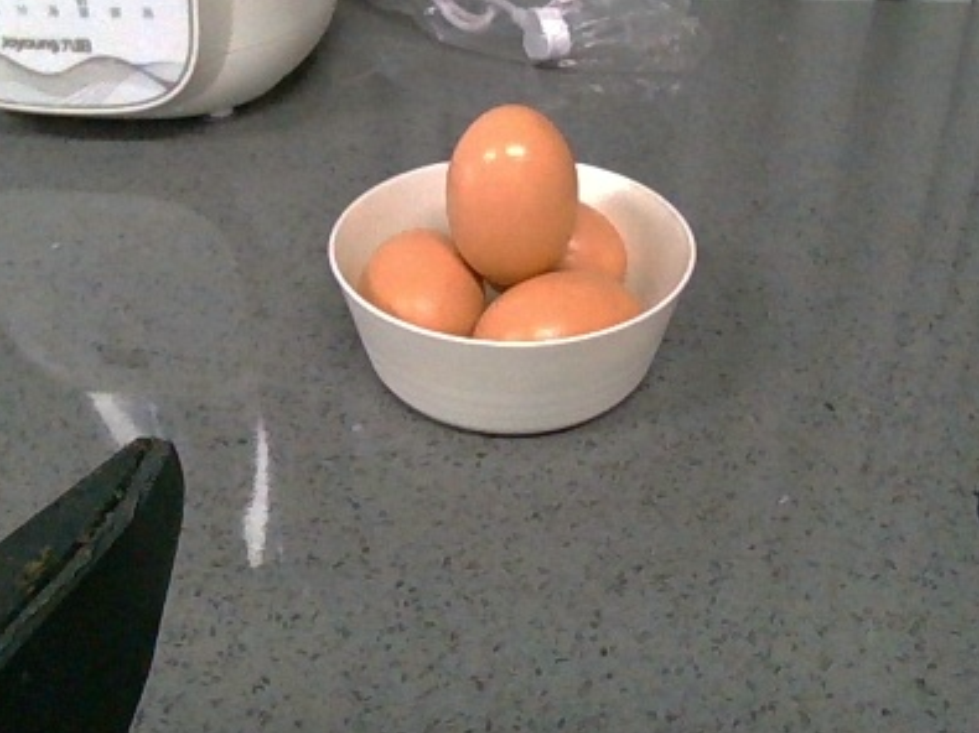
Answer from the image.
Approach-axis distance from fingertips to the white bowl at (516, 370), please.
~15.1 cm
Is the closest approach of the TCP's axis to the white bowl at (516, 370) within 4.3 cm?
nope
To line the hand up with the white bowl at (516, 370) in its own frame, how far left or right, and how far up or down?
0.1 cm right / 10.3 cm down
